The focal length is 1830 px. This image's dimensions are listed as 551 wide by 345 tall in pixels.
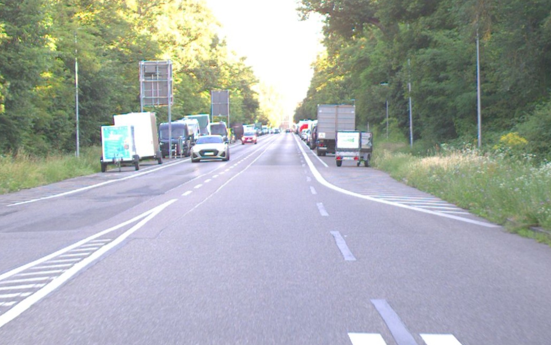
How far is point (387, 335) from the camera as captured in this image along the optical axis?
47.6 ft

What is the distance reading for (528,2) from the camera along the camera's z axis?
250ft

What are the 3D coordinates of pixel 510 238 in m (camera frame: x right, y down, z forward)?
(3.69, 1.03, 28.78)

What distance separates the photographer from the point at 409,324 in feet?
50.5

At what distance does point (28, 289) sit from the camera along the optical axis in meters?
18.8

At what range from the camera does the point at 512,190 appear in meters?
34.0

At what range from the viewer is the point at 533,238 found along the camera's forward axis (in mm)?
28434

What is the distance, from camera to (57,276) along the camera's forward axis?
20.4 metres

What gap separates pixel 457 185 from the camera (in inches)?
1789

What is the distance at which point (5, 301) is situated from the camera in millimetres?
17260

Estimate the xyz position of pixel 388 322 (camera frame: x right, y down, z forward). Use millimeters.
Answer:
(956, 1254, 15439)

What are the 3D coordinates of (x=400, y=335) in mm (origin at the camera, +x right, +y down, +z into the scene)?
(988, 1283, 14508)
